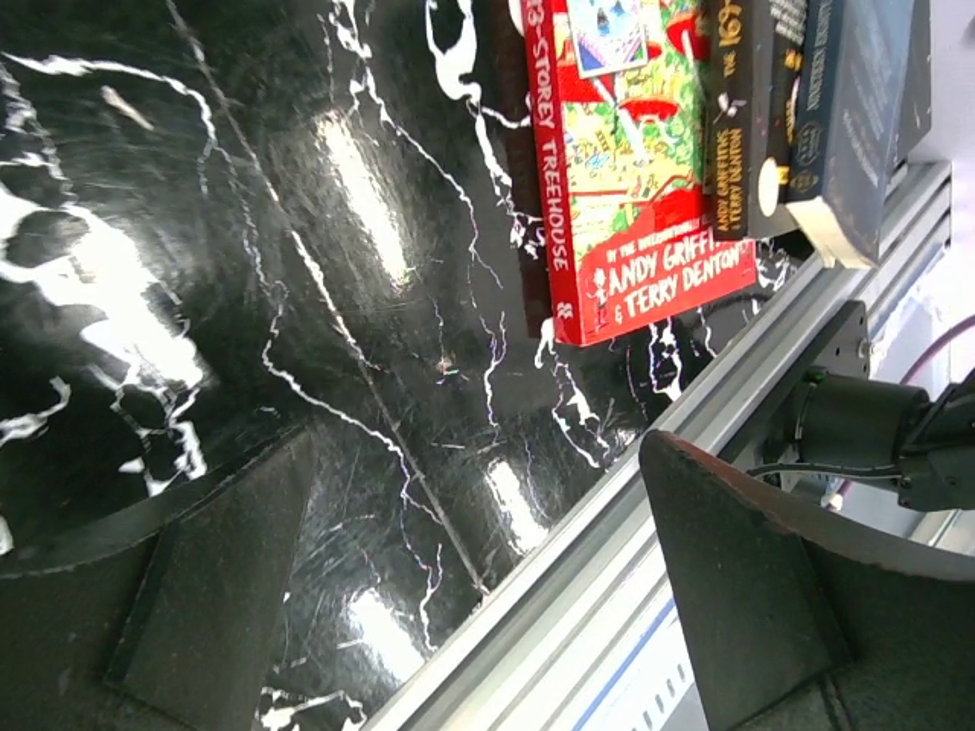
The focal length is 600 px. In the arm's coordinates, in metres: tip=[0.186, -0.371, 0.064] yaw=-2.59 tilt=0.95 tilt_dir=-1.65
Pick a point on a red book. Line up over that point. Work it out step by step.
Red book: at (617, 67)
Where the gripper would land: (372, 410)
Offset right in the picture: about 0.088 m
Offset up in the picture: about 0.120 m
Picture right, in the arm's axes = (cos(yaw), sin(yaw)) = (cos(-2.59), sin(-2.59)) = (-0.852, -0.524)
Picture up, in the arm's axes = (-sin(yaw), cos(yaw)) = (0.524, -0.852)
Move = offset right * picture right + offset up * picture up = 0.088 * (-0.852, -0.524) + 0.120 * (0.524, -0.852) = (-0.012, -0.148) m
Goal = tip + move = (0.186, -0.371) + (-0.012, -0.148) = (0.174, -0.519) m
Distance to move = sqrt((-0.012)^2 + (-0.148)^2) = 0.148 m
Lined up before the move (within 0.02 m)? 0.148 >= 0.02, so no
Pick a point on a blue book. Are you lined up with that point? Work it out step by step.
Blue book: at (858, 38)
Where the gripper would land: (372, 410)
Offset right in the picture: about 0.232 m
Offset up in the picture: about 0.160 m
Picture right, in the arm's axes = (cos(yaw), sin(yaw)) = (cos(-2.59), sin(-2.59)) = (-0.852, -0.524)
Picture up, in the arm's axes = (-sin(yaw), cos(yaw)) = (0.524, -0.852)
Move = offset right * picture right + offset up * picture up = 0.232 * (-0.852, -0.524) + 0.160 * (0.524, -0.852) = (-0.114, -0.258) m
Goal = tip + move = (0.186, -0.371) + (-0.114, -0.258) = (0.072, -0.629) m
Distance to move = sqrt((-0.114)^2 + (-0.258)^2) = 0.282 m
Lined up (within 0.02 m)? 0.282 >= 0.02, so no
